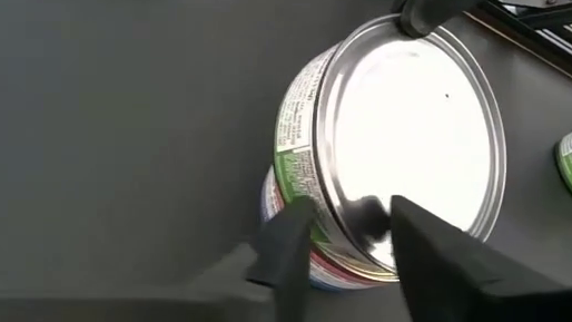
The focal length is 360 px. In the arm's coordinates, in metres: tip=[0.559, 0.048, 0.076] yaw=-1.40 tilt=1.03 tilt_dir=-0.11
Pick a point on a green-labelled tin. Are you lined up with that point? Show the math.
Green-labelled tin: at (411, 162)
Where the gripper would land, going straight down: (346, 217)
Gap right in the picture ≈ 0.020 m
Gap up in the picture ≈ 0.020 m
Picture right, in the arm's axes = (cos(yaw), sin(yaw)) = (cos(-1.40), sin(-1.40)) = (0.170, -0.985)
Picture up, in the arm's axes = (-sin(yaw), cos(yaw)) = (0.985, 0.170)
Move = gap right × picture right + gap up × picture up = 0.020 × (0.170, -0.985) + 0.020 × (0.985, 0.170) = (0.023, -0.016) m
New position = tip + move = (0.559, 0.048) + (0.023, -0.016) = (0.582, 0.032) m
Length of the move = √(0.023² + (-0.016)²) = 0.028 m
Lined up (within 0.02 m)? 0.028 ≥ 0.02, so no
